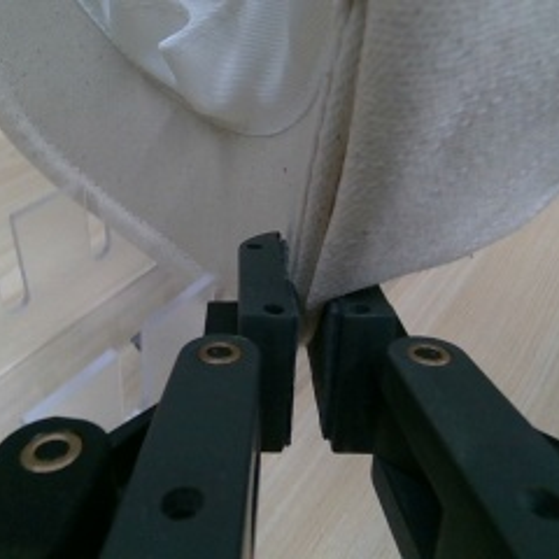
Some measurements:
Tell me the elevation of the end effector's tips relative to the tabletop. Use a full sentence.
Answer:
The fingertips are 10.4cm off the tabletop.
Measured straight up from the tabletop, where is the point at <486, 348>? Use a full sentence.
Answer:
The point at <486, 348> is 0.0cm above the tabletop.
